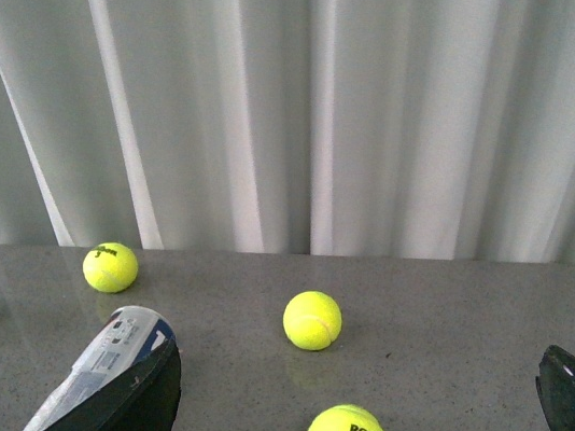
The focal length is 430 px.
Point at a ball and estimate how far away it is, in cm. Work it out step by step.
Position in the image: (312, 320)
Opposite edges: (283, 320), (341, 320)
Span in pixels = 341 − 283 = 58 px
Real span ≈ 6.6 cm
Depth = focal length × real span / span in pixels = 430 × 6.6 / 58 = 48.9 cm
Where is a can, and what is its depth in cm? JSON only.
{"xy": [136, 331], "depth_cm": 38.3}
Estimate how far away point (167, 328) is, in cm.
40.7
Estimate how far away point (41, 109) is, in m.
0.592
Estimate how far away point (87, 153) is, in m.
0.657
